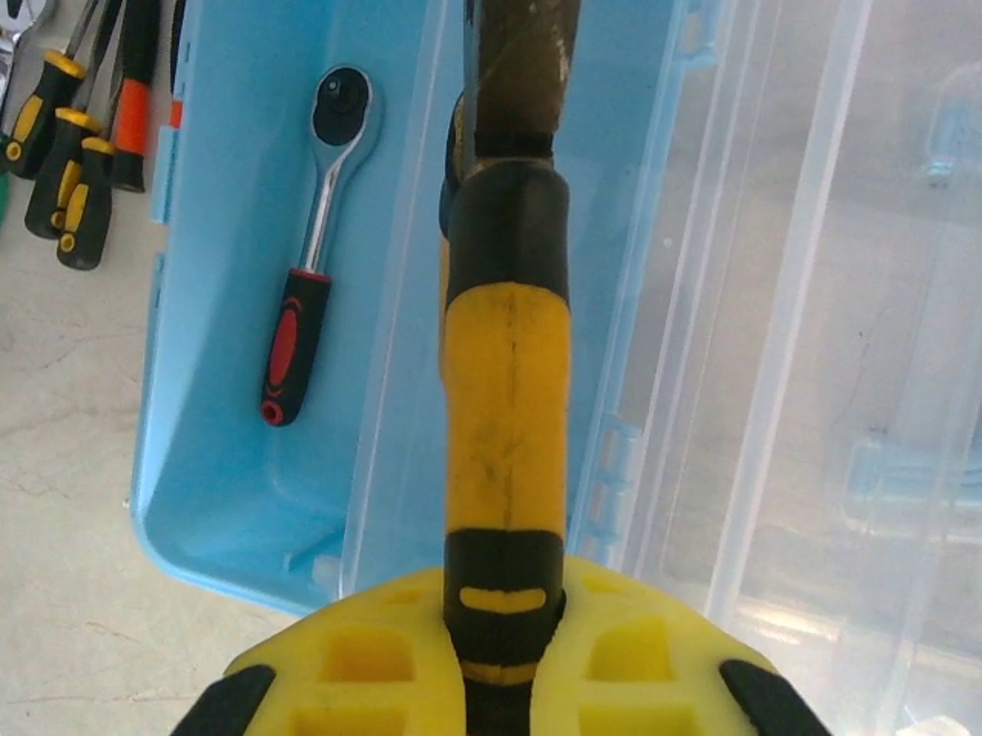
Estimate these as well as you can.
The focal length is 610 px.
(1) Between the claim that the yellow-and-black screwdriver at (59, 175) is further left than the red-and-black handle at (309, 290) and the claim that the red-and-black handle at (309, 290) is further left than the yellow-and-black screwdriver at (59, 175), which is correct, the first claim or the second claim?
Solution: the first claim
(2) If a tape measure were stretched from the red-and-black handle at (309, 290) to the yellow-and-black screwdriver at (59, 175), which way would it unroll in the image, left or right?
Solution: left
